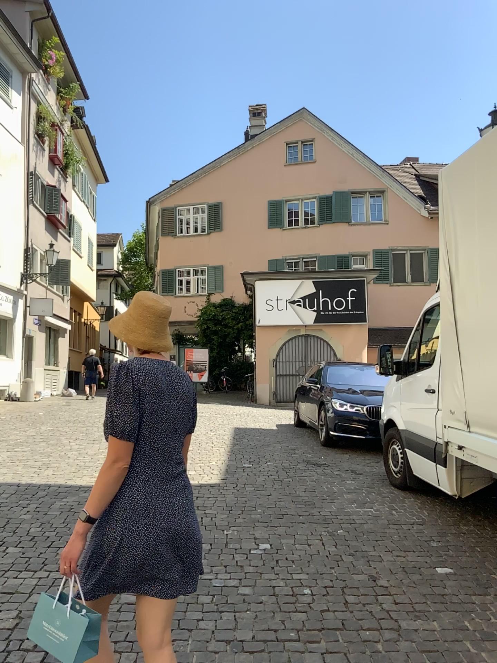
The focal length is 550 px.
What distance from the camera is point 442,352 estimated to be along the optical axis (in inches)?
183

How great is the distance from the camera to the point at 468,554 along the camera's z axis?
421 centimetres

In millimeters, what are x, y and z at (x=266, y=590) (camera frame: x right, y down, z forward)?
(110, 1672, 3545)

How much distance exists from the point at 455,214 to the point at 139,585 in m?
3.70

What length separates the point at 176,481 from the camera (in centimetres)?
202

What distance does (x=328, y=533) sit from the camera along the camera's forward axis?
4.55 metres

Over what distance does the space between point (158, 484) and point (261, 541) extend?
8.91ft

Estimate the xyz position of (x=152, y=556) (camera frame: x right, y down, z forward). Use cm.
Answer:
(-33, 77, 189)

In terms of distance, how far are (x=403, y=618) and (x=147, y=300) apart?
98.5 inches

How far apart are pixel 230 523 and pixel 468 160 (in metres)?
3.56

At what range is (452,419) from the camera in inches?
177

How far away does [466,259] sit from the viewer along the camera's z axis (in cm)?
439

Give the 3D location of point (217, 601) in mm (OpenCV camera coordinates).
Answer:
(-197, 1663, 3391)

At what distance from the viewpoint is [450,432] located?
14.9ft

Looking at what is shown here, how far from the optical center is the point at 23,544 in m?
3.97

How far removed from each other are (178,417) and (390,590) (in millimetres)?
2375

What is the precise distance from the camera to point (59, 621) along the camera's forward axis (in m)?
1.80
